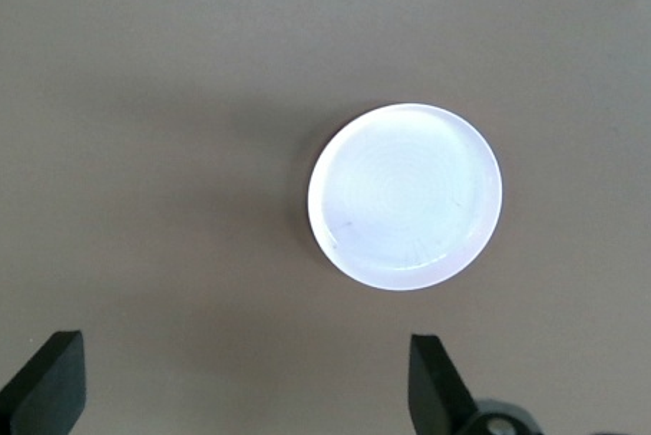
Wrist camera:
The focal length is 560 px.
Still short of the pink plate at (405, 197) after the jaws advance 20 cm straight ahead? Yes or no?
yes
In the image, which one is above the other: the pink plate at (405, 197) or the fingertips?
the pink plate at (405, 197)
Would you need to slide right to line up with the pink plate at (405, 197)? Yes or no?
yes
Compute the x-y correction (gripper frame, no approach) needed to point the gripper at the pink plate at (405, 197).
right: 12.7 cm, down: 3.3 cm
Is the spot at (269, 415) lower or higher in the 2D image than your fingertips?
lower
